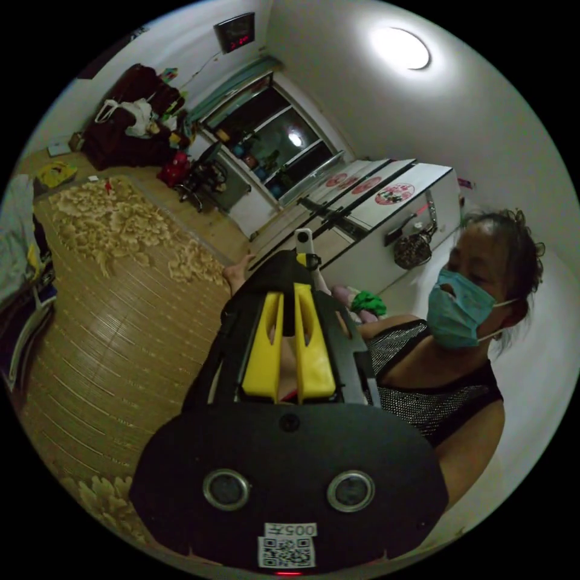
Which object lies further away from the lens, the chair at x=203, y=175 or point x=255, y=179? Point x=255, y=179 sits farther back.
Which object lies further away from the lens, point x=183, y=292 or point x=240, y=157? Point x=240, y=157 sits farther back.
Which object lies further away from the lens, point x=301, y=178 or point x=187, y=340? Point x=301, y=178 sits farther back.
Which object lies further away from the lens, point x=258, y=145 or point x=179, y=161? Point x=258, y=145 sits farther back.
How far apart, point to point, are point x=183, y=292 and the chair at x=203, y=175? Estimated: 8.1 feet.
Distance between point x=240, y=157 and point x=301, y=178 please 4.8 feet
